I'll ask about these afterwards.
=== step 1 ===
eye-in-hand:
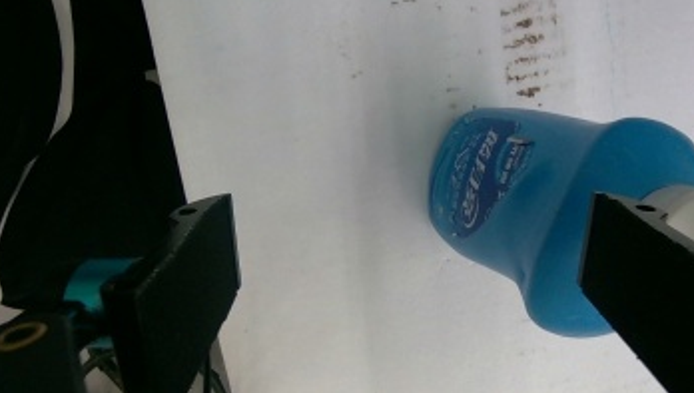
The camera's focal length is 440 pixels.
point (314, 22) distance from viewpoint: 27.5 centimeters
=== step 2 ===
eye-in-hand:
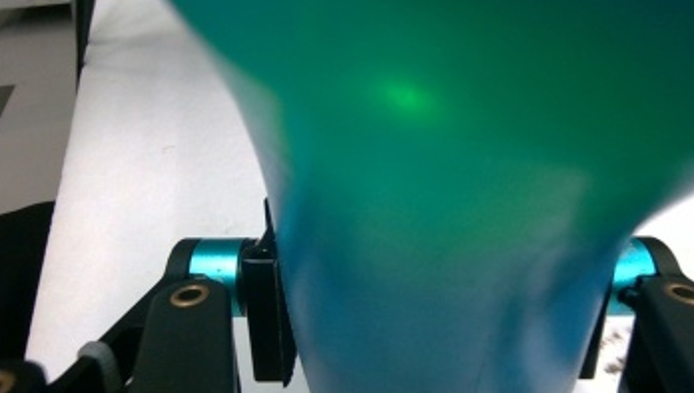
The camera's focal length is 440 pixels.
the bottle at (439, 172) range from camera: 4.8 centimeters
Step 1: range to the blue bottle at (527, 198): 17.3 centimeters
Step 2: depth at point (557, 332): 6.5 centimeters
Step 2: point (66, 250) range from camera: 22.6 centimeters
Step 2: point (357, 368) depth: 7.0 centimeters
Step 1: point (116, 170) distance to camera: 37.8 centimeters
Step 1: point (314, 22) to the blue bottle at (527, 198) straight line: 17.8 centimeters
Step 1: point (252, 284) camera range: 30.4 centimeters
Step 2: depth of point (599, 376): 17.5 centimeters
